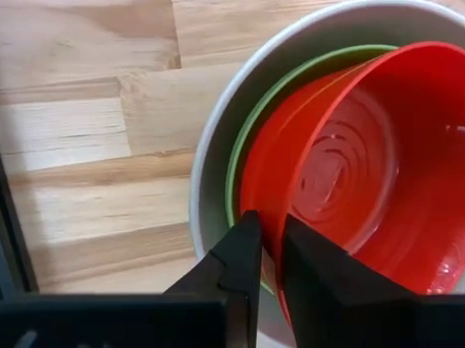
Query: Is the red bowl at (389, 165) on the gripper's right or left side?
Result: Right
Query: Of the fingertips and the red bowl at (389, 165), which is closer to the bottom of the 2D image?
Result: The fingertips
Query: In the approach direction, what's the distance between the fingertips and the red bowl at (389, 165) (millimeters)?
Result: 51 millimetres
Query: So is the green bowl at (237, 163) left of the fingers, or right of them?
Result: Left
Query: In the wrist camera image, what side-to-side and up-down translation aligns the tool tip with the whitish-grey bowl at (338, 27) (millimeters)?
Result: Right by 29 millimetres, then up by 63 millimetres
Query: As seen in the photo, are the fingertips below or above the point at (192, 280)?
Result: Above
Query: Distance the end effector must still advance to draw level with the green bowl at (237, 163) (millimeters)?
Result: 27 millimetres
